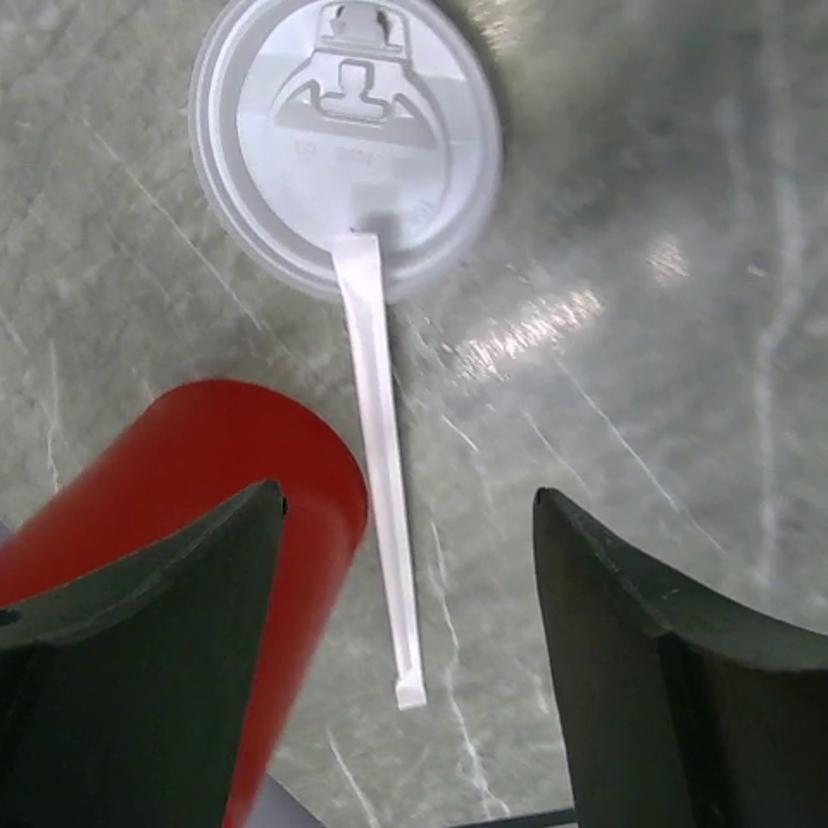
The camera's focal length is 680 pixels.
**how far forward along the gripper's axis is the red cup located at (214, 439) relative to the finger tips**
6.0 centimeters.

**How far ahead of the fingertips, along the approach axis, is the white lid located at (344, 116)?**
11.7 centimeters ahead.

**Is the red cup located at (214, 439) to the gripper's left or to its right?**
The red cup located at (214, 439)? left.

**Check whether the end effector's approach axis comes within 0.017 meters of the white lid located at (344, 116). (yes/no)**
no

